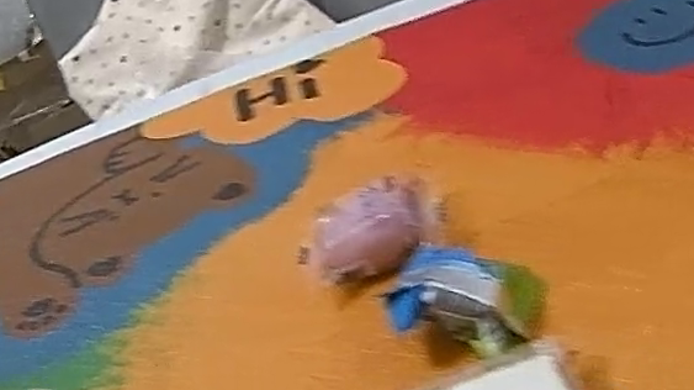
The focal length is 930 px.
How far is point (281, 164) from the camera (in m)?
0.46
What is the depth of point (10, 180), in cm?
55.5
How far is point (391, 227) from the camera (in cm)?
34.8
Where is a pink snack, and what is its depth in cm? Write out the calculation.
Pixel: (370, 232)
Edge pixels: (308, 263), (430, 202)
Span in the image = √((430 - 308)² + (263 - 202)²) = 136 px
True span ≈ 5.3 cm
Distance = focal length × true span / span in the image = 930 × 5.3 / 136 = 36.2 cm
